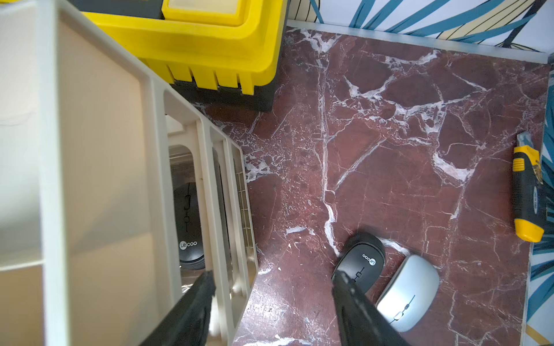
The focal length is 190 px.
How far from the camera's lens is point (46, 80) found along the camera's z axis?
2.44 inches

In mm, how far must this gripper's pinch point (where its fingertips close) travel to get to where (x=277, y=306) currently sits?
284

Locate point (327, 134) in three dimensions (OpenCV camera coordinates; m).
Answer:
(0.097, -0.060, 0.345)

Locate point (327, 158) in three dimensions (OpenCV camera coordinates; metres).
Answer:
(0.097, -0.020, 0.342)

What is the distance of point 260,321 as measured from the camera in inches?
12.91

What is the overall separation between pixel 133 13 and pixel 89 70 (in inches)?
6.89

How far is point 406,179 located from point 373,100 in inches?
5.48

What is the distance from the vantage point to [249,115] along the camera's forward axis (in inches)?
14.20

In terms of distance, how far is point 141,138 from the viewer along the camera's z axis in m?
0.098

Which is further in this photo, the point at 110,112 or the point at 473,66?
the point at 473,66

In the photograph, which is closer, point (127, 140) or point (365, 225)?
point (127, 140)

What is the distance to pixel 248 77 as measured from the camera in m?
0.208

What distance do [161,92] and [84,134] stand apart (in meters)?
0.051

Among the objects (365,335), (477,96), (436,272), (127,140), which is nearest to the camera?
(365,335)

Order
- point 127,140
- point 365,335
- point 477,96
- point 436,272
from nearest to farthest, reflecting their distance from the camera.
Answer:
1. point 365,335
2. point 127,140
3. point 436,272
4. point 477,96

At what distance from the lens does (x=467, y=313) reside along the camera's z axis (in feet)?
0.999

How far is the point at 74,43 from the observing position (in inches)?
2.85

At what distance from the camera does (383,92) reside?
34.3 centimetres

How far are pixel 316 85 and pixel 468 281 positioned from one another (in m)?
0.387

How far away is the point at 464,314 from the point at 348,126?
1.085 ft

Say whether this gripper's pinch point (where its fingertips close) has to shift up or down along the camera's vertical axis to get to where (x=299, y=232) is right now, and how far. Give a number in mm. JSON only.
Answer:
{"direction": "down", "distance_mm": 49}

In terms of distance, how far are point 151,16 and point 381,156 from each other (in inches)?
14.18

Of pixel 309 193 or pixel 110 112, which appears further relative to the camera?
pixel 309 193

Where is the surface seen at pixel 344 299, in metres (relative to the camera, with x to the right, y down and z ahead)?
(0.030, 0.050, 0.081)

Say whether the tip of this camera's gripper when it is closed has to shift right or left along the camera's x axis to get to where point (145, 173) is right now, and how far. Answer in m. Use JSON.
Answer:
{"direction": "left", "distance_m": 0.063}

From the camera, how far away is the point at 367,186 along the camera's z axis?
0.332m

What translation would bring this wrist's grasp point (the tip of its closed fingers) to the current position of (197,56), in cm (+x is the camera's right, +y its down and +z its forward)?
(-7.9, -16.1, 10.8)
